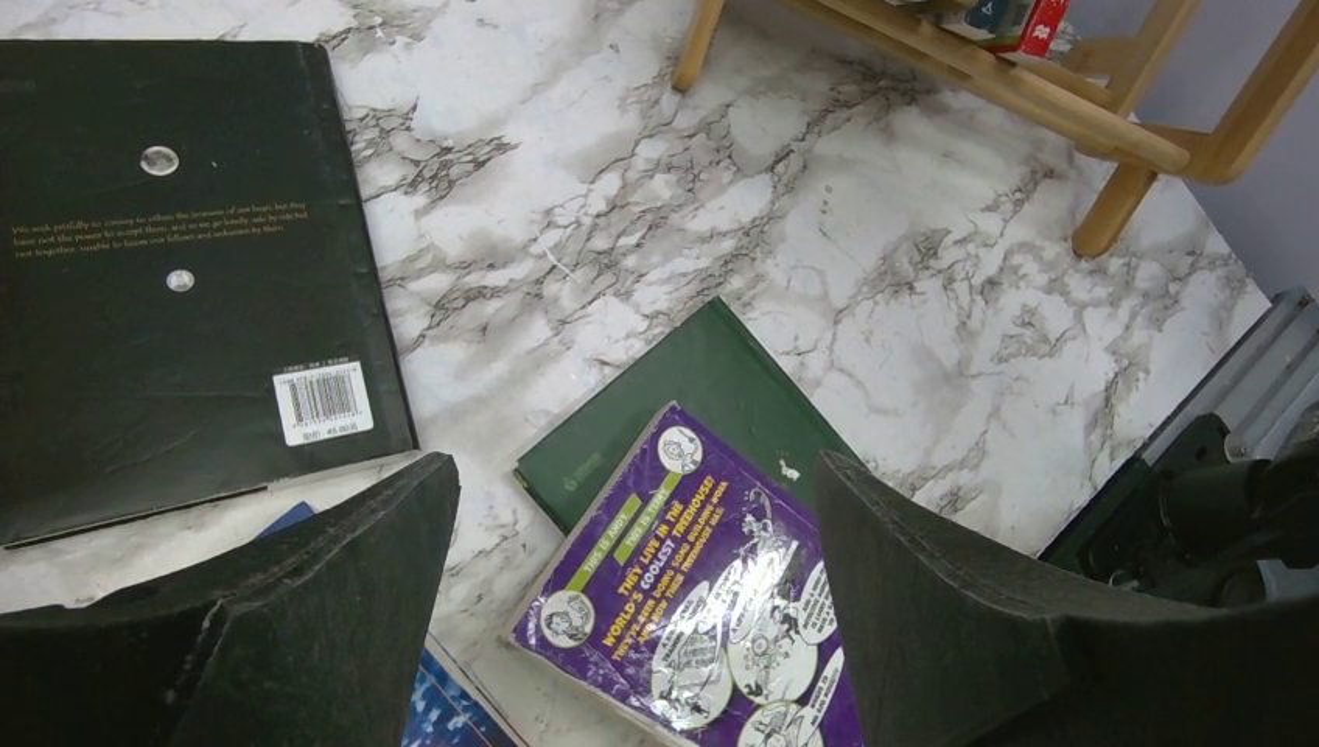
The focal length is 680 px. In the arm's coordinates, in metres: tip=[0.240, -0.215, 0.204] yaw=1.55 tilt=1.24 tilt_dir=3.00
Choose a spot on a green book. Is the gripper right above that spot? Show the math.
Green book: at (706, 369)
Spot straight below the gripper: (510, 553)
Error right in the image: about 0.095 m
Error up in the image: about 0.098 m
Image right, in the arm's axes = (cos(yaw), sin(yaw)) = (cos(1.55), sin(1.55)) = (0.021, 1.000)
Image up, in the arm's axes = (-sin(yaw), cos(yaw)) = (-1.000, 0.021)
Move = error right * image right + error up * image up = 0.095 * (0.021, 1.000) + 0.098 * (-1.000, 0.021) = (-0.096, 0.097) m
Goal = tip + move = (0.240, -0.215) + (-0.096, 0.097) = (0.144, -0.118) m
Length of the move = sqrt((-0.096)^2 + 0.097^2) = 0.136 m
Lined up (within 0.02 m)? 0.136 >= 0.02, so no
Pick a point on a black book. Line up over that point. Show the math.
Black book: at (204, 382)
Spot straight below the gripper: (510, 553)
Error right in the image: about -0.133 m
Error up in the image: about 0.061 m
Image right, in the arm's axes = (cos(yaw), sin(yaw)) = (cos(1.55), sin(1.55)) = (0.021, 1.000)
Image up, in the arm's axes = (-sin(yaw), cos(yaw)) = (-1.000, 0.021)
Move = error right * image right + error up * image up = -0.133 * (0.021, 1.000) + 0.061 * (-1.000, 0.021) = (-0.064, -0.132) m
Goal = tip + move = (0.240, -0.215) + (-0.064, -0.132) = (0.176, -0.347) m
Length of the move = sqrt((-0.064)^2 + (-0.132)^2) = 0.147 m
Already lined up (within 0.02 m)? 0.147 >= 0.02, so no
